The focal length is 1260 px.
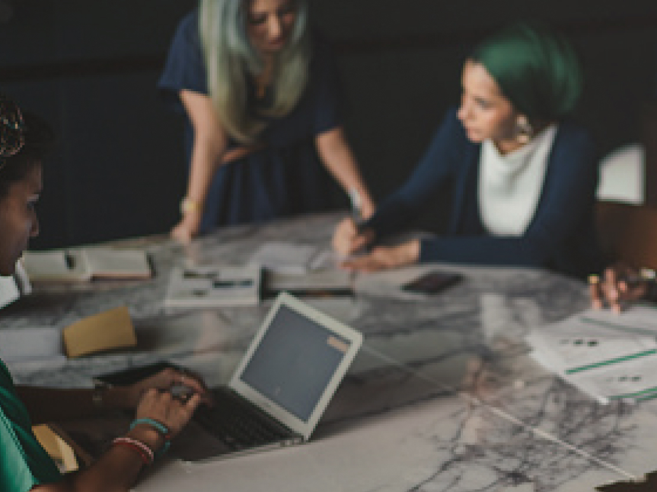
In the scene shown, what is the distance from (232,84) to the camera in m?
3.61

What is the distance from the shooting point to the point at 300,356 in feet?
7.50

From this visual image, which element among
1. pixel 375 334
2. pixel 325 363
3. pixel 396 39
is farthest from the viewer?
pixel 396 39

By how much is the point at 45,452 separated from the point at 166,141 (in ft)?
9.45

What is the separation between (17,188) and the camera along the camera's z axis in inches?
73.2

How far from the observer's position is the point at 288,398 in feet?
7.38

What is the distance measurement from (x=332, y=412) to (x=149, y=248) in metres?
1.21

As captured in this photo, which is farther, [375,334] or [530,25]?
[530,25]

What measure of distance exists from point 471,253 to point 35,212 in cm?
143

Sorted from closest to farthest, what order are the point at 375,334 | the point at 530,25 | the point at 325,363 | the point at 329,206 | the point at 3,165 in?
the point at 3,165 → the point at 325,363 → the point at 375,334 → the point at 530,25 → the point at 329,206

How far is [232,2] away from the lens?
3556 mm

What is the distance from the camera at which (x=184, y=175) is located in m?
4.69

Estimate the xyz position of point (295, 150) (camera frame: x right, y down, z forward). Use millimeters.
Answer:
(-101, -294, 3896)

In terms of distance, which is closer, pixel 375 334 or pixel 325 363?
pixel 325 363

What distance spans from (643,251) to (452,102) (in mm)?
1961

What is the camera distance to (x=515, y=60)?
3268mm

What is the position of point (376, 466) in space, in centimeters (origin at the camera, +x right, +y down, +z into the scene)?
(8, 36, 205)

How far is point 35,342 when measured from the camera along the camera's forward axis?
2.54 meters

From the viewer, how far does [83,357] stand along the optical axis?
256 centimetres

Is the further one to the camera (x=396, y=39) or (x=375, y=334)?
(x=396, y=39)

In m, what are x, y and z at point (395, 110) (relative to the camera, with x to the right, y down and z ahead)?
(0.27, -0.56, 5.18)

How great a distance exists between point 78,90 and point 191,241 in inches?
47.0

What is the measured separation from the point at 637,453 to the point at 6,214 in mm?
1076
